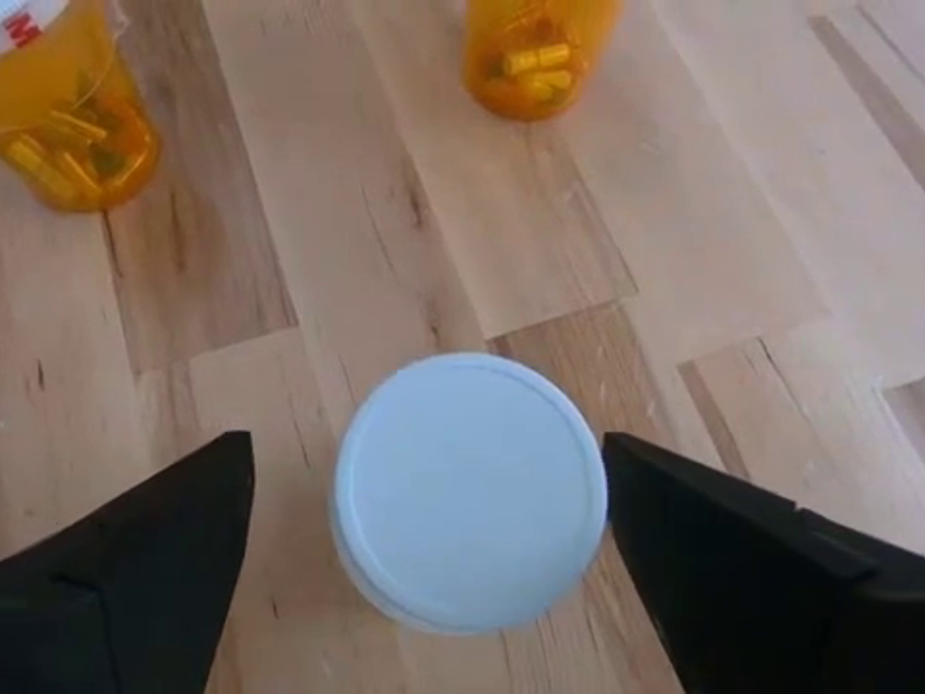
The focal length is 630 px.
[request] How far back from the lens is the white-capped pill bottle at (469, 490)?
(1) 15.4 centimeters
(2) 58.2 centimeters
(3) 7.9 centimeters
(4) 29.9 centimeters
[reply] 3
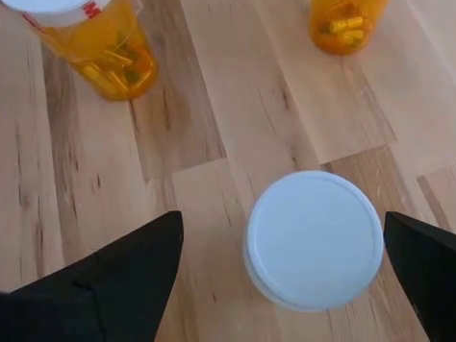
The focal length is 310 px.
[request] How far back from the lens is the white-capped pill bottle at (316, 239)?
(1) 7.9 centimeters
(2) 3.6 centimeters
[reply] 1
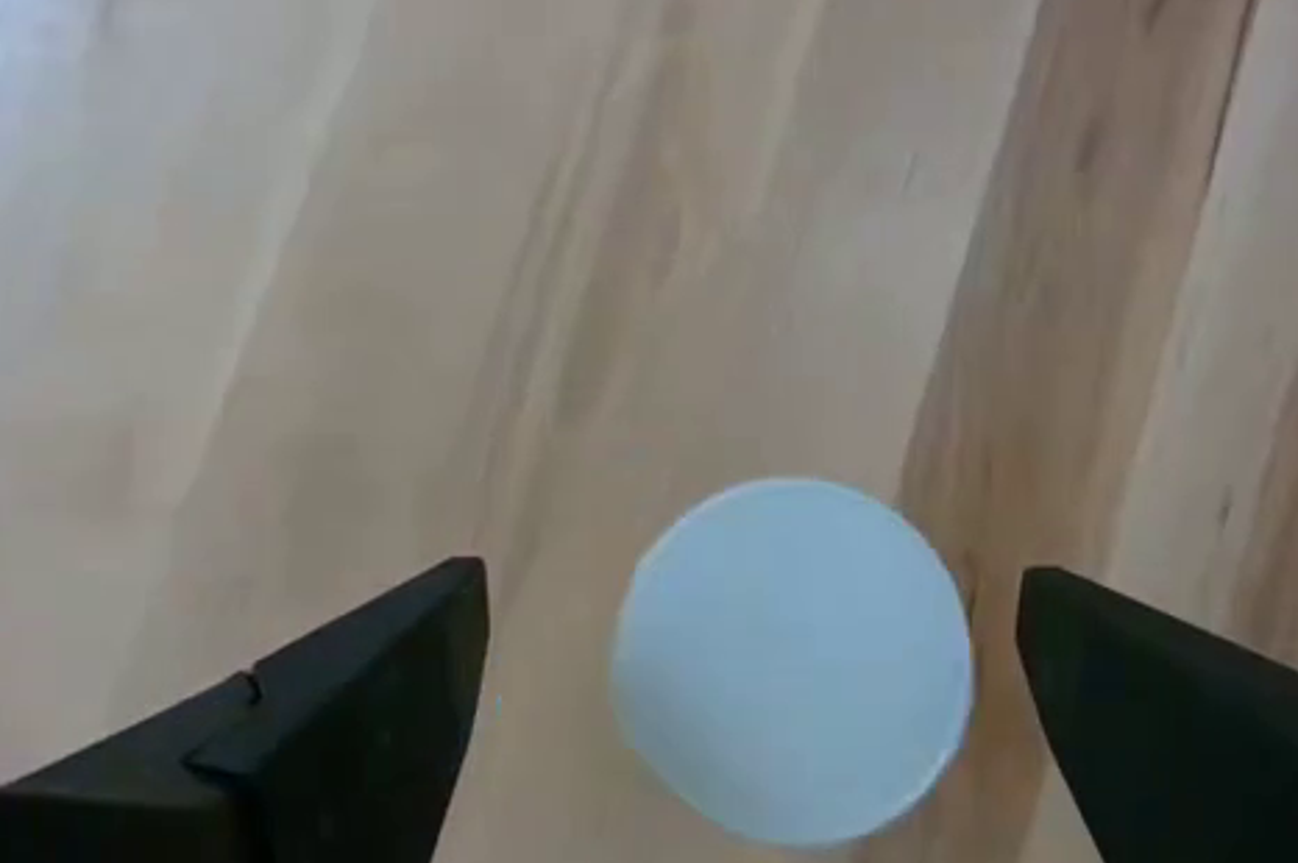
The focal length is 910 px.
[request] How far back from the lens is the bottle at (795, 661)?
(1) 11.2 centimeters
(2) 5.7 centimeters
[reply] 1
